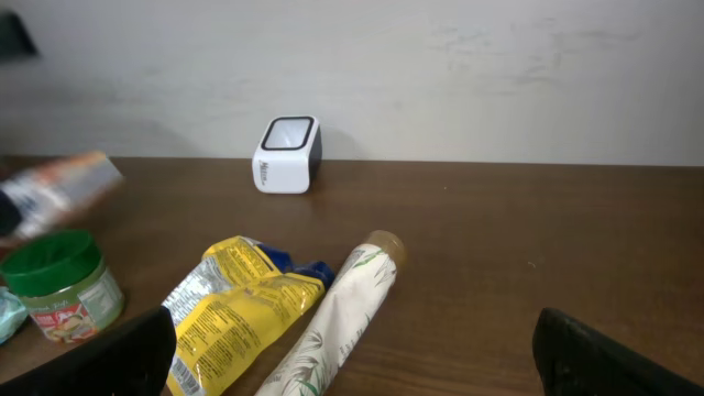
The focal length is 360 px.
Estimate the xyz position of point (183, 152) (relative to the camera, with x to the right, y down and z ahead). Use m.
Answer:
(-0.344, -0.092, 0.738)

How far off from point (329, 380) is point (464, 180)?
386 millimetres

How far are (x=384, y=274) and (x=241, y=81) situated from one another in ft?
1.555

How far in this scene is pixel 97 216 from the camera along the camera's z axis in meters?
0.543

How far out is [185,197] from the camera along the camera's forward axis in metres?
0.576

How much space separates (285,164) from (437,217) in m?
0.231

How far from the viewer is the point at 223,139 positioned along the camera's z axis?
698 millimetres

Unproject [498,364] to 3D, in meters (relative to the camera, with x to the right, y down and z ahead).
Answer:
(0.115, 0.128, 0.271)

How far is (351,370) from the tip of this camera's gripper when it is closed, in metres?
0.209

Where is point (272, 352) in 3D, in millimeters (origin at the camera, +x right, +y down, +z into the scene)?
(-64, 131, 299)

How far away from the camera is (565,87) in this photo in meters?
0.516

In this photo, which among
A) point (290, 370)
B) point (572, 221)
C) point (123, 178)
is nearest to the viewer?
point (290, 370)

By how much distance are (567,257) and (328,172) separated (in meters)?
0.376

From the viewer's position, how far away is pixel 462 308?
32.4 centimetres

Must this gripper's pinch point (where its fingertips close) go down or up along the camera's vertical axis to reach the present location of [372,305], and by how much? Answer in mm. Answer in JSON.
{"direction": "down", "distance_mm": 57}

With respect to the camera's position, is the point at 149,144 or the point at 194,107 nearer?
the point at 194,107

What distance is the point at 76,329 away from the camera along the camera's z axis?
0.314m

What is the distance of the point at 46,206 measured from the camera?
0.737 ft

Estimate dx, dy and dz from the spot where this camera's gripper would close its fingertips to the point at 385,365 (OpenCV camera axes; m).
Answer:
(0.029, 0.098, 0.184)

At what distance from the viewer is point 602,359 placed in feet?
0.226

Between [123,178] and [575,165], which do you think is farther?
[123,178]

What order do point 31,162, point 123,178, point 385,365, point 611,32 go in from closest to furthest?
point 385,365
point 611,32
point 123,178
point 31,162

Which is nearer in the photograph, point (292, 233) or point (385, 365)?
point (385, 365)

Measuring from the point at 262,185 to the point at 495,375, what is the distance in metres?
0.408

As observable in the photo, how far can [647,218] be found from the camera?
422mm

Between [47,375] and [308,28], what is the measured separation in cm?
58.5

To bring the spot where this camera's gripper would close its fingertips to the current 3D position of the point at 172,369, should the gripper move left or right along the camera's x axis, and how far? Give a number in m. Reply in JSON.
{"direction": "left", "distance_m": 0.133}
